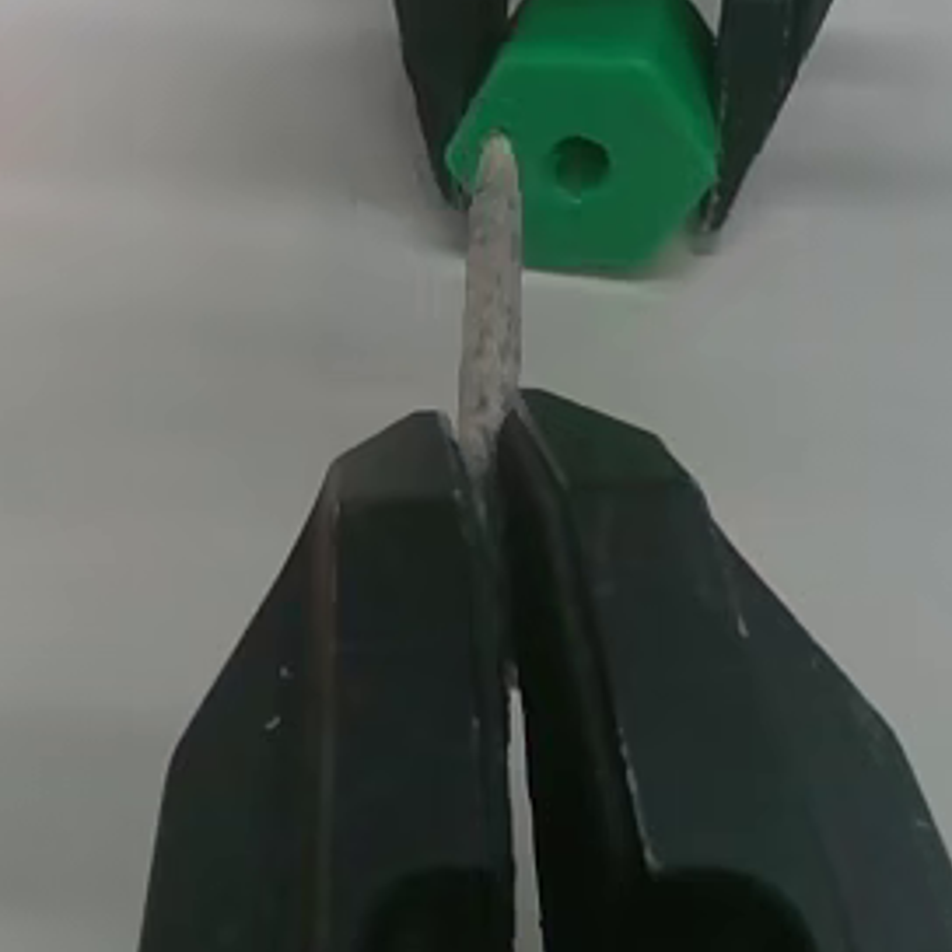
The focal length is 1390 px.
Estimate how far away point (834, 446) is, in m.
0.153
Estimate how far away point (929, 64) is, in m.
0.206
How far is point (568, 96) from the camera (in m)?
0.163
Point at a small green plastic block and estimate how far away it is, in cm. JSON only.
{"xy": [586, 110], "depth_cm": 16.3}
